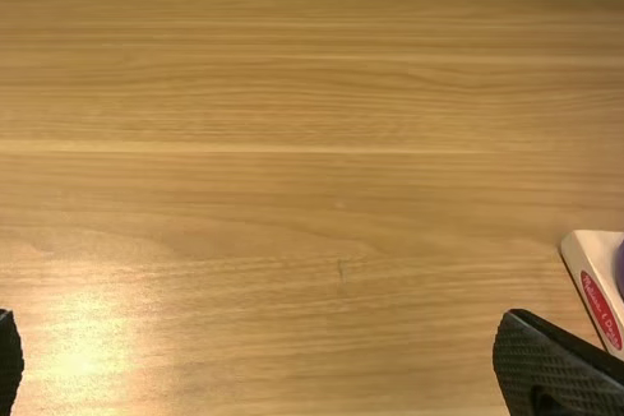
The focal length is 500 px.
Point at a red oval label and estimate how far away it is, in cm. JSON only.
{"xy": [604, 317], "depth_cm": 22.9}
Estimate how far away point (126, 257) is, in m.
0.248
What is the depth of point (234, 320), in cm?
22.7
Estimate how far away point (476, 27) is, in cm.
44.4
